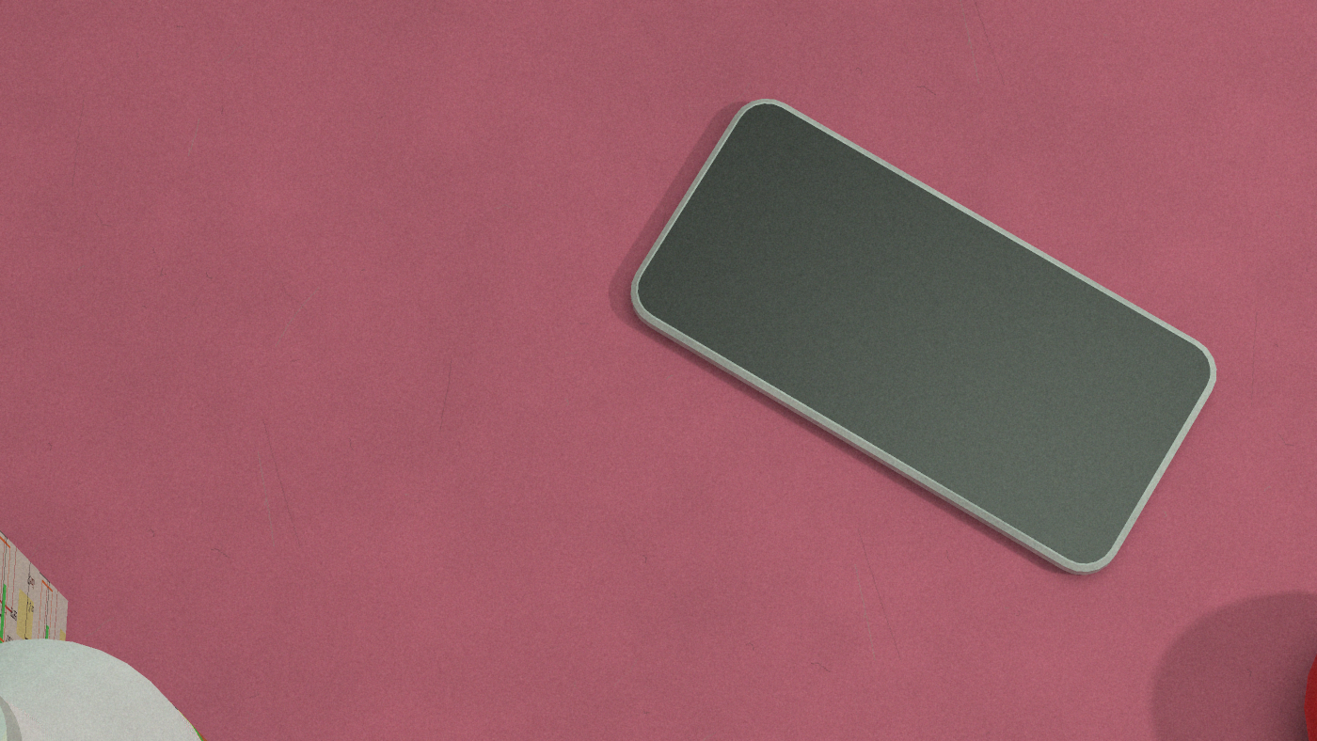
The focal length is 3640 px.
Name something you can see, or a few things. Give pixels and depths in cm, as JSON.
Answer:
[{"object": "phone", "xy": [924, 336], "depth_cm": 101.0}]

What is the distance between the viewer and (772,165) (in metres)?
1.021

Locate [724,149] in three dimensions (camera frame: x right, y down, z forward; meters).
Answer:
(0.019, -0.062, 1.022)

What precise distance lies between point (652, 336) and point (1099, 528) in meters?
0.135

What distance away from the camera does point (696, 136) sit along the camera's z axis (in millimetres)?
1032

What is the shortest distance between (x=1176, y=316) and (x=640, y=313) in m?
0.150

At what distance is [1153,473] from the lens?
1.001 m

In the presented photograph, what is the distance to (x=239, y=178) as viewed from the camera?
1030 millimetres

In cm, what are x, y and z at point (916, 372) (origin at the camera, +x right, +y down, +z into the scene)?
(7.2, 0.1, 100.7)

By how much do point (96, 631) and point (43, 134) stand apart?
0.144m

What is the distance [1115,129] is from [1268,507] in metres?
0.116

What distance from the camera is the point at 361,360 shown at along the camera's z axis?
1.017m

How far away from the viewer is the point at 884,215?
101.8 cm

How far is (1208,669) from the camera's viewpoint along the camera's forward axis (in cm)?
99.6

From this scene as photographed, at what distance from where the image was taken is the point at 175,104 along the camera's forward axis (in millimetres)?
1035
